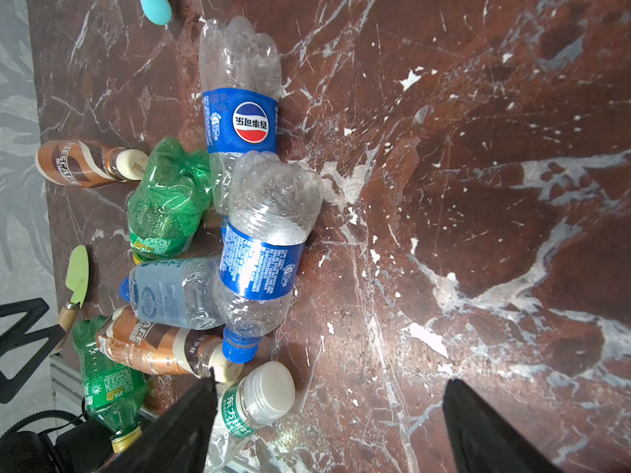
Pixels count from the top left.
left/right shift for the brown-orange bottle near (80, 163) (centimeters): left: 29.0
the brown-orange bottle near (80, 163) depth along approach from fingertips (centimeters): 26.3
